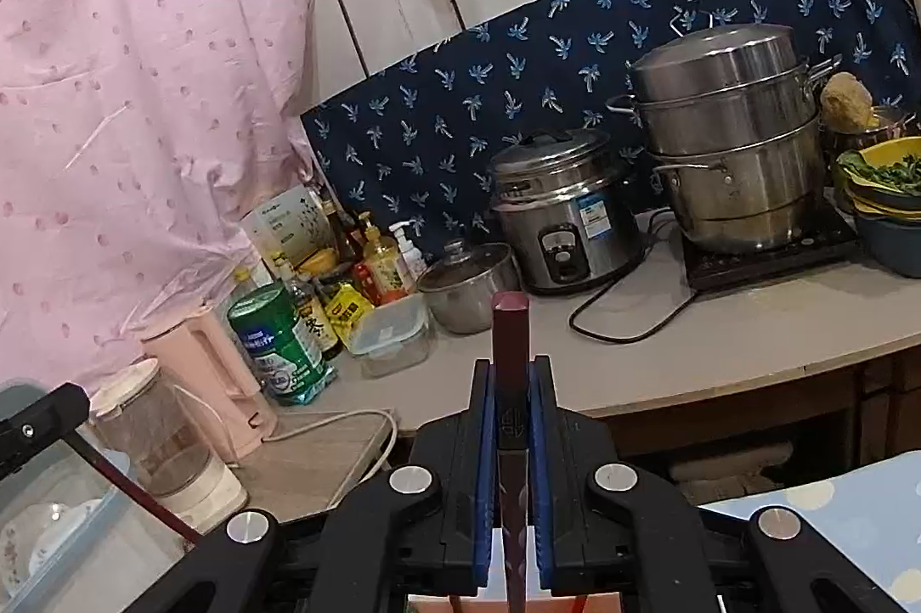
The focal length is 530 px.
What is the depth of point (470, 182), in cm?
124.6
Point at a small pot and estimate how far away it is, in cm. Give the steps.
Location: (460, 287)
Edge pixels: (438, 323), (502, 244)
Size in the image = √((502 − 438)² + (323 − 244)²) = 102 px
Actual size ≈ 18.7 cm
Depth = focal length × actual size ÷ size in the image = 530 × 18.7 ÷ 102 = 97.2 cm
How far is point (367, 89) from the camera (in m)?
1.18
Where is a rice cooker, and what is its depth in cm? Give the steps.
Location: (560, 207)
Edge pixels: (501, 225), (623, 197)
Size in the image = √((623 − 501)² + (225 − 197)²) = 125 px
Actual size ≈ 22.2 cm
Depth = focal length × actual size ÷ size in the image = 530 × 22.2 ÷ 125 = 94.1 cm
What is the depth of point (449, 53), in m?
1.10
